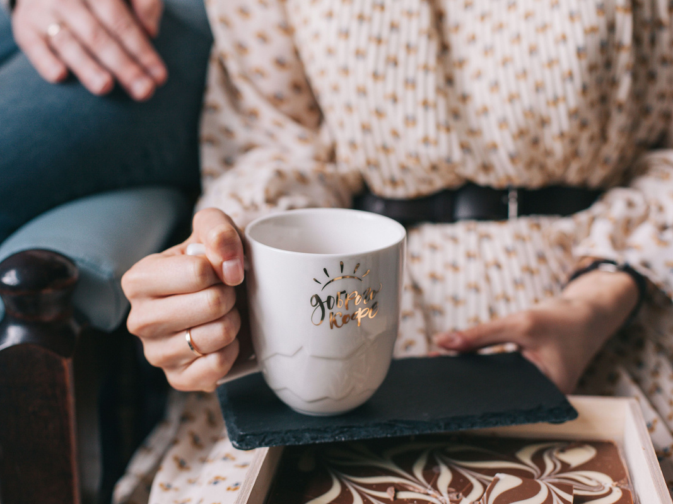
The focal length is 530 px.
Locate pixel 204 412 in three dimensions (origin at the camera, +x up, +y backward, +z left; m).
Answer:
(-0.19, -0.61, 0.15)

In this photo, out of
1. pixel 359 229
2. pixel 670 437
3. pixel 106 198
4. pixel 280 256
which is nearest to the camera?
pixel 280 256

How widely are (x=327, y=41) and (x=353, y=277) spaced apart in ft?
1.52

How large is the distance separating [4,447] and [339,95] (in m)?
0.56

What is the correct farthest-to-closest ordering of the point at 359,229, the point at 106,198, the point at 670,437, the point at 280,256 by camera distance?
the point at 106,198
the point at 670,437
the point at 359,229
the point at 280,256

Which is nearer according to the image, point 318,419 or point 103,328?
point 318,419

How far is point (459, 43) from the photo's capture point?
2.40ft

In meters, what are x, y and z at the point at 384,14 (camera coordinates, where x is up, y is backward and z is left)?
(0.31, -0.70, -0.06)

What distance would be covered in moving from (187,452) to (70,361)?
0.18 m

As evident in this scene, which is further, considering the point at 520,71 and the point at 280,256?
the point at 520,71

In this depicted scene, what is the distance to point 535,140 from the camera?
28.2 inches

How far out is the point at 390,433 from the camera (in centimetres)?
39

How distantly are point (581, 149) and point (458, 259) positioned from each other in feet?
0.74

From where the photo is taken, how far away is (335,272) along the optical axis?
341 millimetres

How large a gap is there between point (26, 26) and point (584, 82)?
2.36 feet

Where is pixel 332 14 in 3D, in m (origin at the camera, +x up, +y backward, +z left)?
(0.31, -0.70, 0.01)

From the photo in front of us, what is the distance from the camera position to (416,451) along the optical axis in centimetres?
41

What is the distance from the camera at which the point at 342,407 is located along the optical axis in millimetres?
405

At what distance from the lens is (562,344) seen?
22.1 inches

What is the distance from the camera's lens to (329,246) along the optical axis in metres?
0.44

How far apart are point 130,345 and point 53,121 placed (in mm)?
346

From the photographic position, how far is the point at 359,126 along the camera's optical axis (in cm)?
74

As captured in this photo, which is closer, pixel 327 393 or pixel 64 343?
pixel 327 393
